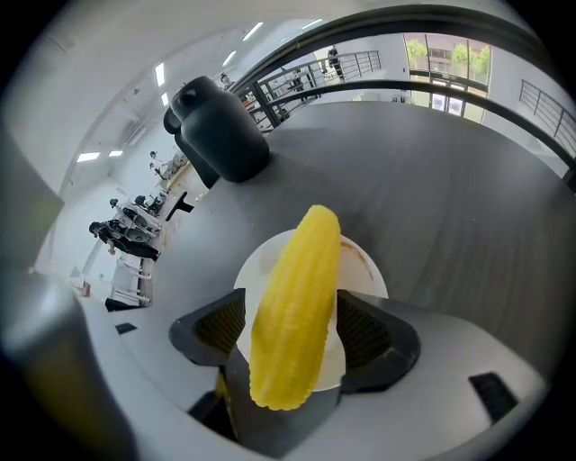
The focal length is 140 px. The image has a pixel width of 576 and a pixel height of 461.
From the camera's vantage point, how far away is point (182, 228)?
332mm

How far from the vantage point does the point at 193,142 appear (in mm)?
195

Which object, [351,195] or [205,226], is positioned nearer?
[351,195]

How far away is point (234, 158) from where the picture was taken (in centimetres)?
23.6

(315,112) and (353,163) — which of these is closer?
(353,163)

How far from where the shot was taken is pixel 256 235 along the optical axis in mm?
185

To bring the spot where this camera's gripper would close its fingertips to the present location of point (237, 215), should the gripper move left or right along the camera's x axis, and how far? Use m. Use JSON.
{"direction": "left", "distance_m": 0.089}

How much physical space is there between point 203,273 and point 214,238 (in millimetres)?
65

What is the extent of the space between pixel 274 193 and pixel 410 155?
0.696 feet

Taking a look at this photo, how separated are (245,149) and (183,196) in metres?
0.841

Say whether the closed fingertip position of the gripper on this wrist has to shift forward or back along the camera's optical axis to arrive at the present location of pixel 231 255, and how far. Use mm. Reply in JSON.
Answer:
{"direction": "forward", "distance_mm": 82}

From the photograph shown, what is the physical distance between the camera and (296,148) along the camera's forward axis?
262mm

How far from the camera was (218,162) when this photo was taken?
0.235m

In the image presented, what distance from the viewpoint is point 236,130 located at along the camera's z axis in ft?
0.669

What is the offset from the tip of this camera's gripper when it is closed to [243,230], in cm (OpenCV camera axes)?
(-6.7, -4.8, 9.6)

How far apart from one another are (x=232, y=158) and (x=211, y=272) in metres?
0.210

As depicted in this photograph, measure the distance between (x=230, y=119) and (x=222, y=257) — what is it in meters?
0.234

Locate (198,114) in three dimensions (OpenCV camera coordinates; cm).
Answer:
(-15.5, -18.9, 16.1)

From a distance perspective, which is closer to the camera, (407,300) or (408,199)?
(407,300)

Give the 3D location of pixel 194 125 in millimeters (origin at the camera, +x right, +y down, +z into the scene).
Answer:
(-165, -175, 171)

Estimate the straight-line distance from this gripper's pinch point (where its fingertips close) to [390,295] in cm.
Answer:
8.8

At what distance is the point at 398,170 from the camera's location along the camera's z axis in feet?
0.456

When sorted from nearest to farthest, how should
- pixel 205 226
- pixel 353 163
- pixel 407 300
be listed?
1. pixel 407 300
2. pixel 353 163
3. pixel 205 226

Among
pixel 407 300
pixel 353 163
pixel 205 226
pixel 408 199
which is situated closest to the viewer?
pixel 407 300

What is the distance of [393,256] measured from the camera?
0.335 ft

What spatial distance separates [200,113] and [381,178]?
0.960ft

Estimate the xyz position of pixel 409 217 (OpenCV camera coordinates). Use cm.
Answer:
(11.7, -1.0, 10.9)
